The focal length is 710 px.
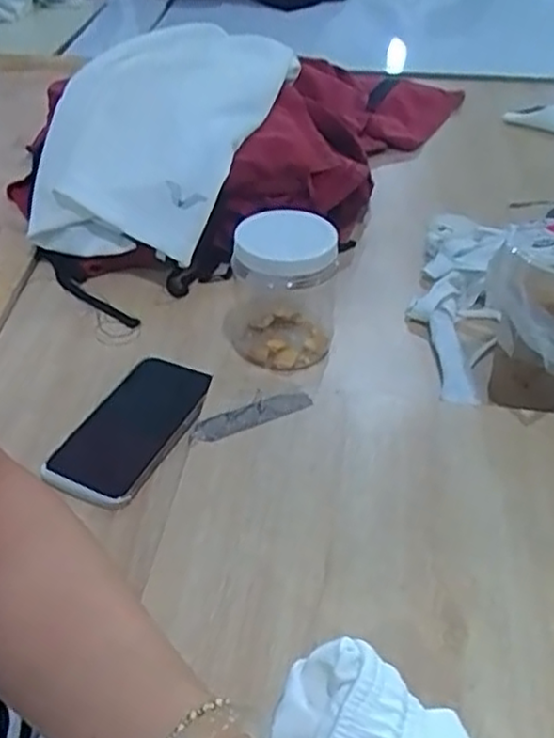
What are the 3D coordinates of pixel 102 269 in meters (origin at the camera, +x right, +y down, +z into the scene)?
(-0.192, -0.110, 0.781)

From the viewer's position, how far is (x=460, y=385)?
65.0cm

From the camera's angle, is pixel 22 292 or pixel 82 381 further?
pixel 22 292

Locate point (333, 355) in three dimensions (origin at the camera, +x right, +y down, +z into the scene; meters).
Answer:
(0.055, -0.013, 0.689)

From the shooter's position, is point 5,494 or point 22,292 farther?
point 22,292

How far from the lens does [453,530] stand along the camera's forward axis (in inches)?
18.88

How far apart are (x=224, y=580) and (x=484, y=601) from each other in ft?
0.54

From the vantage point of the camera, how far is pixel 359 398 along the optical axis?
0.59 m

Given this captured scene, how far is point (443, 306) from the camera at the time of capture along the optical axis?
2.416 ft

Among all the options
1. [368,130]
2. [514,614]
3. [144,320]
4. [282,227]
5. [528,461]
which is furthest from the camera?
[368,130]

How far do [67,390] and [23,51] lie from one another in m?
1.09

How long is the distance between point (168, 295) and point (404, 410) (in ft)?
1.00

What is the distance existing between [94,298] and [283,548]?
0.40 meters

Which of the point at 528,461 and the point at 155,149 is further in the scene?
the point at 155,149

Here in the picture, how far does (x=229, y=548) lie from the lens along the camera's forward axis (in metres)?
0.46

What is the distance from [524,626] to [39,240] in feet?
2.02

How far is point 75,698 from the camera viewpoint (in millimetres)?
277

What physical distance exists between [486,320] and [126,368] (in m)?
0.37

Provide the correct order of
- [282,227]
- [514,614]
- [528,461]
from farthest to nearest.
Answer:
1. [282,227]
2. [528,461]
3. [514,614]

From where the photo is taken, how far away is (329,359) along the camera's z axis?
684 mm

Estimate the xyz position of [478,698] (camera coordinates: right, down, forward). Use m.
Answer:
(0.112, 0.184, 0.395)

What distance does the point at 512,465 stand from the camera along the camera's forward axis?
0.54 m

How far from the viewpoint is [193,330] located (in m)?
0.72
